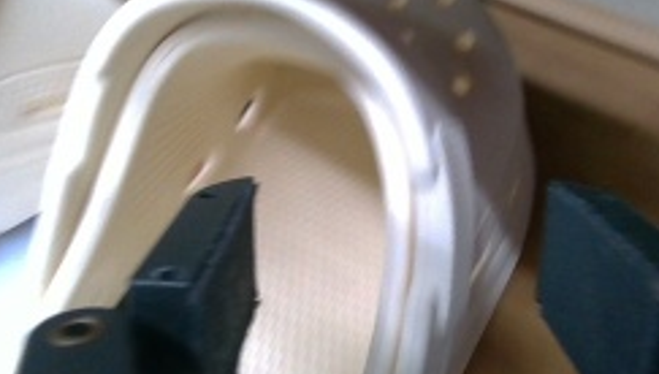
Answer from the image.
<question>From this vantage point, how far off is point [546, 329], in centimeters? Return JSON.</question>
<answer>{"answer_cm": 19.0}</answer>
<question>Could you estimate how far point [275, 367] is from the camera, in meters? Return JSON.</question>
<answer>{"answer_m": 0.184}</answer>
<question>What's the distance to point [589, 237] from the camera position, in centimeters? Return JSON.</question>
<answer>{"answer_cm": 8.4}</answer>
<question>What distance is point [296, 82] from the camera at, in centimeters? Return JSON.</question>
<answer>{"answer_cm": 20.2}</answer>
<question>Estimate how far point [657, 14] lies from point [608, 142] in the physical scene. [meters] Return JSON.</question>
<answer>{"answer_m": 0.101}</answer>
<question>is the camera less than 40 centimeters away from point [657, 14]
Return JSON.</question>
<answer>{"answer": true}</answer>
